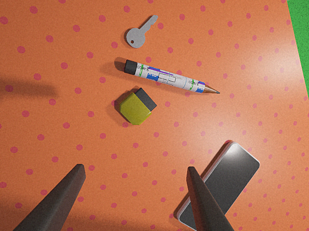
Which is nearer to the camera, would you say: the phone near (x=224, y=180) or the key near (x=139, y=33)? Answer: Should be the key.
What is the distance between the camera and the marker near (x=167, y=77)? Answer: The camera is 21.5 cm from the marker near (x=167, y=77).
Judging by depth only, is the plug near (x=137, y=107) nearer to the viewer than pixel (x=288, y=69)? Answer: yes
